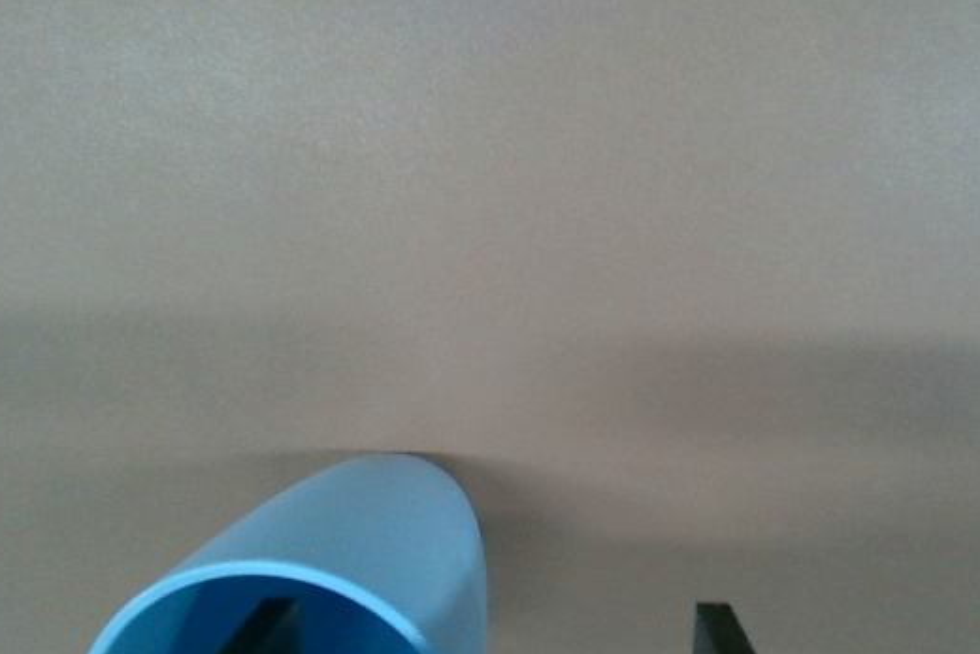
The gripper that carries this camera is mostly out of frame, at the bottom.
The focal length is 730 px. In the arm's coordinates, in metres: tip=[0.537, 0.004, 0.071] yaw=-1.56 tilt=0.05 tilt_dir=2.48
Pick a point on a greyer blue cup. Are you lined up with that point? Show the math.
Greyer blue cup: at (372, 539)
Spot straight below the gripper: (523, 505)
Gap right in the image ≈ -0.028 m
Gap up in the image ≈ 0.020 m, ignoring height (the point only appears below the landing spot because of the viewpoint)
Image right, in the arm's axes = (cos(yaw), sin(yaw)) = (cos(-1.56), sin(-1.56)) = (0.011, -1.000)
Image up, in the arm's axes = (-sin(yaw), cos(yaw)) = (1.000, 0.011)
Move = gap right × image right + gap up × image up = -0.028 × (0.011, -1.000) + 0.020 × (1.000, 0.011) = (0.020, 0.028) m
Goal = tip + move = (0.537, 0.004) + (0.020, 0.028) = (0.557, 0.032) m
Length of the move = √(0.020² + 0.028²) = 0.034 m
Lined up (within 0.02 m)? 0.034 ≥ 0.02, so no
